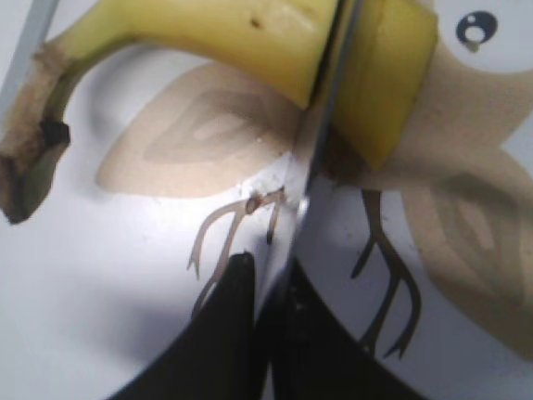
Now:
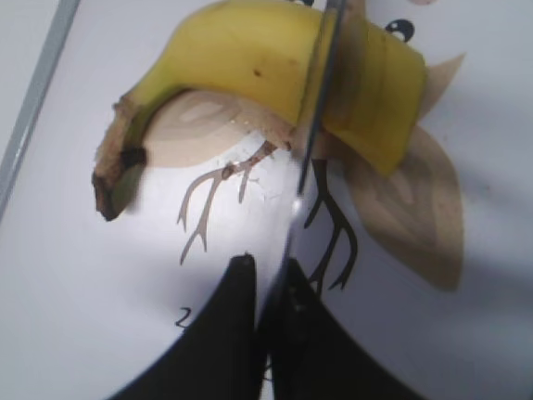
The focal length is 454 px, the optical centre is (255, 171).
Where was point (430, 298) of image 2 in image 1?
[513, 369]
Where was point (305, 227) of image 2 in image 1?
[353, 277]
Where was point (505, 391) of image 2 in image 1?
out of view
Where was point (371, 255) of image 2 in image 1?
[438, 314]
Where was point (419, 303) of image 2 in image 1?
[499, 375]
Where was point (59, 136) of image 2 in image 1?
hidden
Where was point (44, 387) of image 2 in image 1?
out of view
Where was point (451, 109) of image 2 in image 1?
out of view
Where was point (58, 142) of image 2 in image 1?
hidden
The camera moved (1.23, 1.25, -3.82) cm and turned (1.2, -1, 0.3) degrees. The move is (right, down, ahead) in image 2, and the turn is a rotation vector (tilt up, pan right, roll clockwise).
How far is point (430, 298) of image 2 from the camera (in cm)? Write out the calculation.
Match in image 1: (513, 369)
Lens distortion: small
Corrected for the turn = (513, 369) rotated by (-1.2, 1, -0.3) degrees = (527, 381)
Shift in x = 527 - 430 = 97 px
Pixels from centre = 527 - 255 = 272 px
Depth = (focal length * move right - pixels from centre * move ahead) / shift = (454 * 1.23 - 272 * (-3.82)) / 97 = (558.42 - (-1039.04)) / 97 = 1597.46 / 97 = 16.5 cm
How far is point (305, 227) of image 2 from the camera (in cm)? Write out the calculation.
Match in image 1: (353, 277)
Lens distortion: small
Corrected for the turn = (353, 277) rotated by (-1.2, 1, -0.3) degrees = (362, 287)
Shift in y = 287 - 227 = 60 px
Pixels from centre = 287 - 171 = 116 px
Depth = (focal length * move down - pixels from centre * move ahead) / shift = (454 * 1.25 - 116 * (-3.82)) / 60 = (567.5 - (-443.12)) / 60 = 1010.62 / 60 = 16.8 cm
